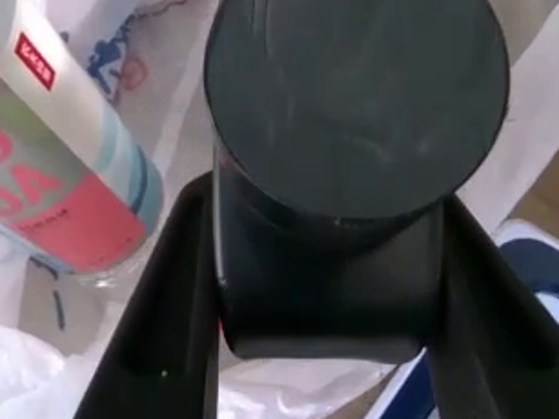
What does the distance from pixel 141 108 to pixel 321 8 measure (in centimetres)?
23.6

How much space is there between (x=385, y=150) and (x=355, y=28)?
0.014m

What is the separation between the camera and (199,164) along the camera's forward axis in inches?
10.92

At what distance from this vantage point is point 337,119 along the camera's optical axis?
0.064m

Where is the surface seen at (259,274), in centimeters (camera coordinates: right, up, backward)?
(-0.3, -1.0, -9.1)

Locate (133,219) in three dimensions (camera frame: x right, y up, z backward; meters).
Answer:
(-0.052, -0.004, -0.212)

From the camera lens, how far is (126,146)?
0.198m

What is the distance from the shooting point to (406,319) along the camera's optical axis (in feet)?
0.306

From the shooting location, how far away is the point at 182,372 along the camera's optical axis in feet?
0.265

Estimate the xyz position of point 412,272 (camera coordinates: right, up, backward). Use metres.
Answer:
(0.021, -0.010, -0.092)

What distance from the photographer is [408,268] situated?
0.092m

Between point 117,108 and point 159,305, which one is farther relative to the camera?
point 117,108

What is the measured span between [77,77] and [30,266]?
0.403 ft

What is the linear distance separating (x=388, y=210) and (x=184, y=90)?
24.2cm

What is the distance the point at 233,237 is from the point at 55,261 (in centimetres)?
14.3

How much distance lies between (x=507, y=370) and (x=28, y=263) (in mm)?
224

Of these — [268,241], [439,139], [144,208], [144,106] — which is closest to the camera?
[439,139]

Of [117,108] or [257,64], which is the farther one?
[117,108]

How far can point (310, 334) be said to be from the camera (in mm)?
94

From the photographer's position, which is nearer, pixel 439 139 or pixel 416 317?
pixel 439 139

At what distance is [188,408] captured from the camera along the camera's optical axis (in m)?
0.076

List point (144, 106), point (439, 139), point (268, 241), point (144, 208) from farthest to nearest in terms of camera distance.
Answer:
point (144, 106)
point (144, 208)
point (268, 241)
point (439, 139)

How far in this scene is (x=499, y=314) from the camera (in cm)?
9.1
